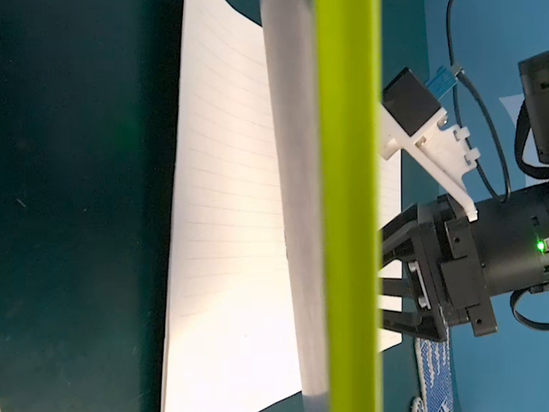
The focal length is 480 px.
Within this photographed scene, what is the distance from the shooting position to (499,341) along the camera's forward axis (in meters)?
0.651

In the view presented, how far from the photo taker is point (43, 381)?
0.185m

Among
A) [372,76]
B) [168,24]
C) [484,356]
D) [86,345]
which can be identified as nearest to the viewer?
[372,76]

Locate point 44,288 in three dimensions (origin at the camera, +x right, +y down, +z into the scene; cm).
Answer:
(-7.8, 2.7, 18.6)

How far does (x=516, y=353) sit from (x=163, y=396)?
0.592 m

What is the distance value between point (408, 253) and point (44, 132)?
184 millimetres

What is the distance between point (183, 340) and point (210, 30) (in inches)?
5.57

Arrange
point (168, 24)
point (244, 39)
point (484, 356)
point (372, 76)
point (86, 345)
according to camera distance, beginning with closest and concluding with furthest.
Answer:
point (372, 76) < point (86, 345) < point (168, 24) < point (244, 39) < point (484, 356)

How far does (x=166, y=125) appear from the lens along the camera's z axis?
228mm

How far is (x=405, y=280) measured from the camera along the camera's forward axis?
0.269m

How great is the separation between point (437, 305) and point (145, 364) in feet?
0.499

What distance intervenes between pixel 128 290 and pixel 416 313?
0.154 metres

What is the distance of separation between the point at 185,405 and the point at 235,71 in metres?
0.157

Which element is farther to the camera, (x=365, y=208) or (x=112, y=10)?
(x=112, y=10)

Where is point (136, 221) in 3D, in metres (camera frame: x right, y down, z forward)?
(-0.056, 0.006, 0.215)

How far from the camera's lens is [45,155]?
0.185m

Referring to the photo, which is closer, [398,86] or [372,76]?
[372,76]

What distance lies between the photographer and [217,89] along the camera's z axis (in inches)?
9.80

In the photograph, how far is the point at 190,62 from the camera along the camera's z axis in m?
0.235

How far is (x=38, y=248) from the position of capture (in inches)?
7.24

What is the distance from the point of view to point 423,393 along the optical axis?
512 millimetres

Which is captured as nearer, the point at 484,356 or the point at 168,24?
the point at 168,24

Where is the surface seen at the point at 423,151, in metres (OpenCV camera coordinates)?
(0.090, -0.030, 0.271)
